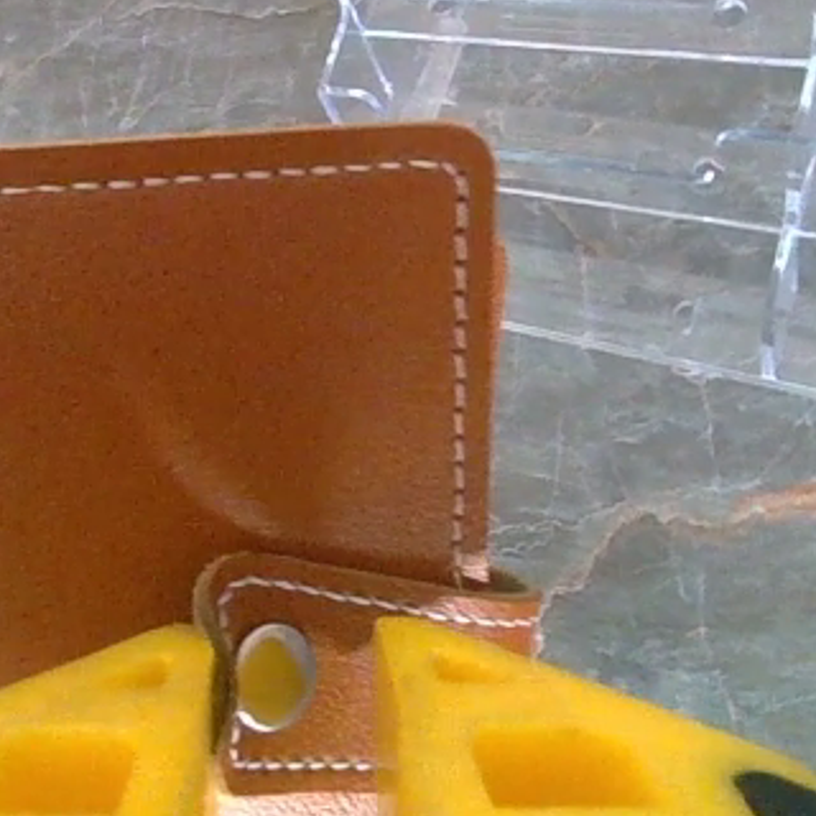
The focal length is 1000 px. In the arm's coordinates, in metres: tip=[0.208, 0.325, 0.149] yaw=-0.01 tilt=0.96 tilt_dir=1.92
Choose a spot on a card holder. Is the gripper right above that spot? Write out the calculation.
Card holder: at (93, 378)
Going straight down, the gripper lands at: (310, 667)
Gap right in the picture ≈ -0.010 m
Gap up in the picture ≈ 0.023 m
Picture right, in the arm's axes = (cos(yaw), sin(yaw)) = (cos(-0.01), sin(-0.01)) = (1.000, -0.010)
Picture up, in the arm's axes = (-sin(yaw), cos(yaw)) = (0.010, 1.000)
Move = gap right × picture right + gap up × picture up = -0.010 × (1.000, -0.010) + 0.023 × (0.010, 1.000) = (-0.010, 0.023) m
New position = tip + move = (0.208, 0.325) + (-0.010, 0.023) = (0.198, 0.348) m
Length of the move = √((-0.010)² + 0.023²) = 0.025 m
Lined up (within 0.02 m)? 0.025 ≥ 0.02, so no
